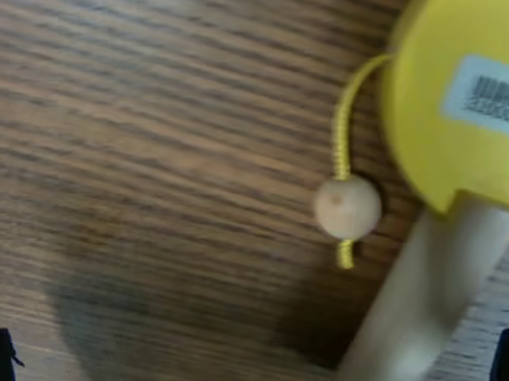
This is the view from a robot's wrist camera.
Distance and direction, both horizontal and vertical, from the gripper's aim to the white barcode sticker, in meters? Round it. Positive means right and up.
(+0.04, +0.05)
